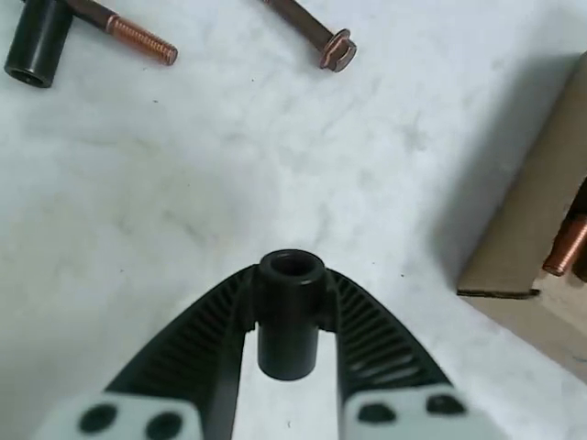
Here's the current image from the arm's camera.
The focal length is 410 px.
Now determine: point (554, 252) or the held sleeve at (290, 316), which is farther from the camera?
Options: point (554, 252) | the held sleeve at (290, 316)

point (554, 252)

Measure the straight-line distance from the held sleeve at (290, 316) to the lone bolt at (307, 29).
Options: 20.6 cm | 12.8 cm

12.8 cm

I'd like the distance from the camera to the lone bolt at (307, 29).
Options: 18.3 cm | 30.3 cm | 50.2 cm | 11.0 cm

18.3 cm

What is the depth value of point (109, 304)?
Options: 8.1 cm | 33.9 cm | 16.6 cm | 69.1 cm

16.6 cm

